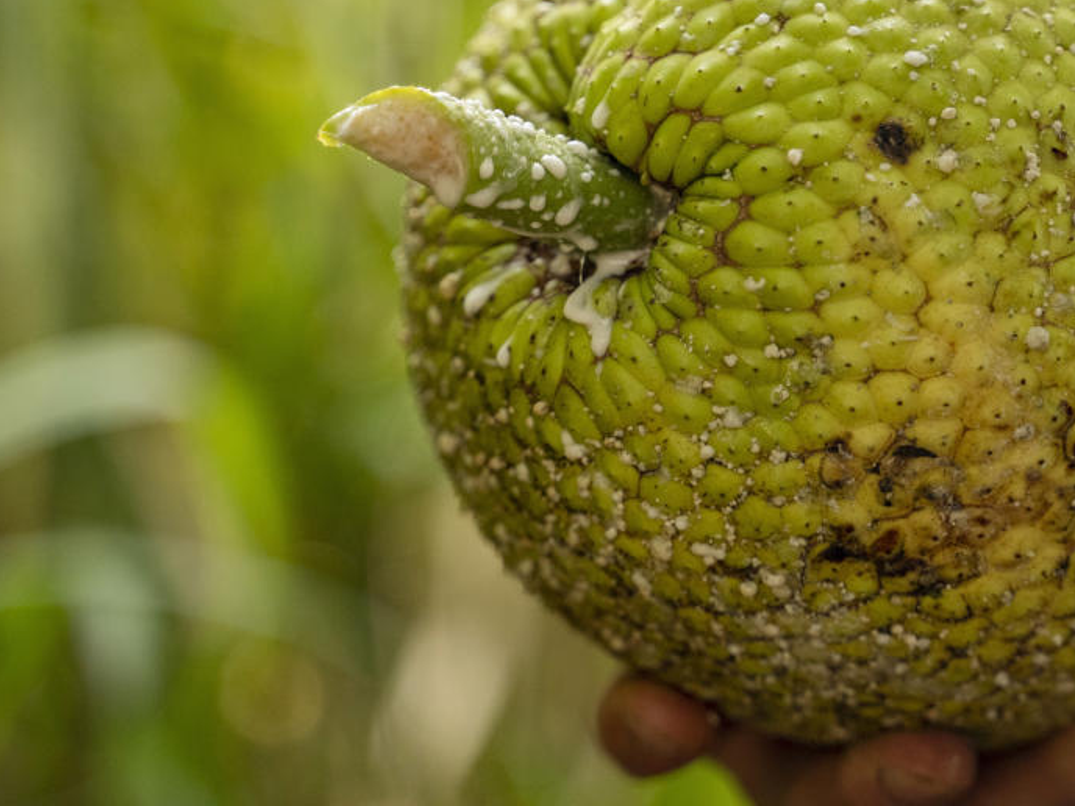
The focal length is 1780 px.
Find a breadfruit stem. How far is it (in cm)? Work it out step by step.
Position in the image: (500, 169)
Endpoints: (341, 110), (657, 225)
Size in pixels = sqrt((657 - 341)**2 + (225 - 110)**2) = 336 px
Physical size ~ 5.5 cm
Distance from the camera = focal length * physical size / size in pixels = 1780 * 5.5 / 336 = 29.1 cm
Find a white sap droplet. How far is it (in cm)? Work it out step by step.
Position in the image: (588, 297)
Endpoints: (591, 350), (616, 250)
Size in pixels = sqrt((616 - 591)**2 + (350 - 250)**2) = 103 px
Physical size ~ 1.8 cm
Distance from the camera = focal length * physical size / size in pixels = 1780 * 1.8 / 103 = 31.1 cm
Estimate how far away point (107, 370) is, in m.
0.469
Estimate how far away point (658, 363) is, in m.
0.305
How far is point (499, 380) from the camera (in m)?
0.322
